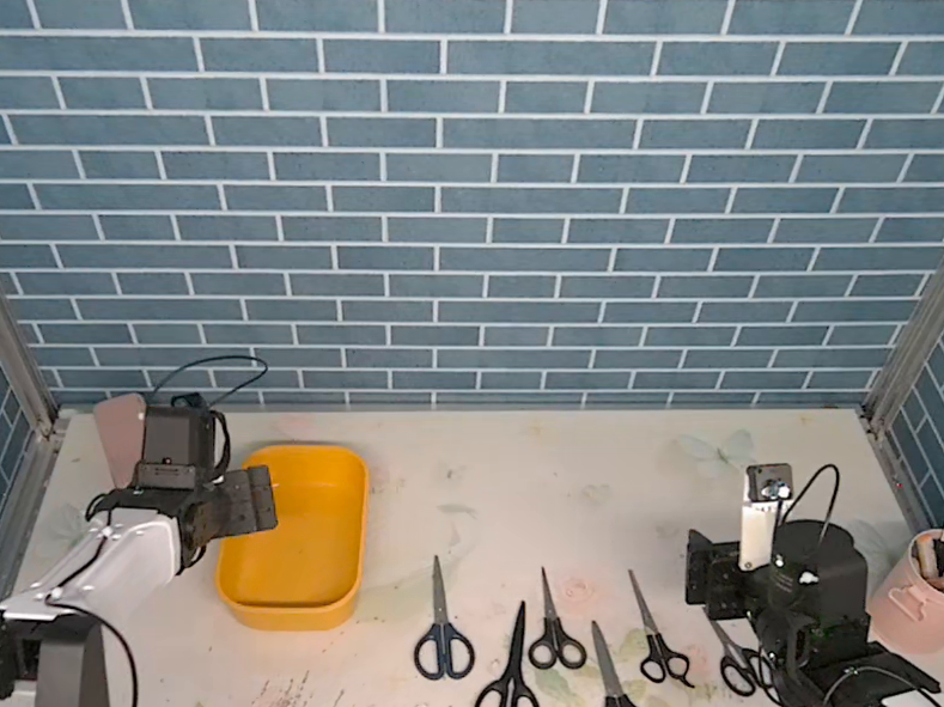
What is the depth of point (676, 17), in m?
0.858
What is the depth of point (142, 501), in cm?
70.4
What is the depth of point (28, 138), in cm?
95.8
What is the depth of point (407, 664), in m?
0.981
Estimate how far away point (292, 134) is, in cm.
95.6
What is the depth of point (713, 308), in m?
1.139
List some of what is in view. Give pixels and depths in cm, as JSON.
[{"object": "dark blue handled scissors", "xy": [443, 651], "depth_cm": 99.1}, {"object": "large black scissors", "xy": [510, 705], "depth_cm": 94.8}]
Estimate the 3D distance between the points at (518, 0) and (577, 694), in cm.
70.9
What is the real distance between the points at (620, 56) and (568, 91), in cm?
6.1
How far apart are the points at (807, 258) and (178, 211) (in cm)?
76.7
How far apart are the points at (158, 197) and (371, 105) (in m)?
0.277
